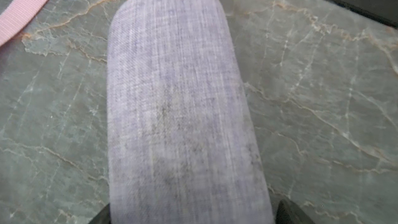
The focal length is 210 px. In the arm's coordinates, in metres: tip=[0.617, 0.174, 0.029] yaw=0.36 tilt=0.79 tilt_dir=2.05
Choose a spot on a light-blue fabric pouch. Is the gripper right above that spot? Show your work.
Light-blue fabric pouch: pixel (176, 101)
Going straight down, the gripper lands at: (197, 211)
Offset right in the image: about -0.005 m
Offset up in the image: about 0.041 m
Image right, in the arm's axes = (cos(yaw), sin(yaw)) = (cos(0.36), sin(0.36)) = (0.936, 0.352)
Image up, in the arm's axes = (-sin(yaw), cos(yaw)) = (-0.352, 0.936)
Move = offset right * image right + offset up * image up = -0.005 * (0.936, 0.352) + 0.041 * (-0.352, 0.936) = (-0.019, 0.037) m
New position = tip + move = (0.617, 0.174) + (-0.019, 0.037) = (0.598, 0.211) m
Distance to move = sqrt((-0.019)^2 + 0.037^2) = 0.042 m
Lined up (within 0.02 m)? 0.042 >= 0.02, so no
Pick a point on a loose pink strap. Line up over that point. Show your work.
Loose pink strap: pixel (6, 17)
Going straight down, the gripper lands at: (197, 211)
Offset right in the image: about -0.144 m
Offset up in the image: about 0.117 m
Image right, in the arm's axes = (cos(yaw), sin(yaw)) = (cos(0.36), sin(0.36)) = (0.936, 0.352)
Image up, in the arm's axes = (-sin(yaw), cos(yaw)) = (-0.352, 0.936)
Move = offset right * image right + offset up * image up = -0.144 * (0.936, 0.352) + 0.117 * (-0.352, 0.936) = (-0.176, 0.059) m
New position = tip + move = (0.617, 0.174) + (-0.176, 0.059) = (0.441, 0.233) m
Distance to move = sqrt((-0.176)^2 + 0.059^2) = 0.186 m
Lined up before moving (within 0.02 m)? 0.186 >= 0.02, so no
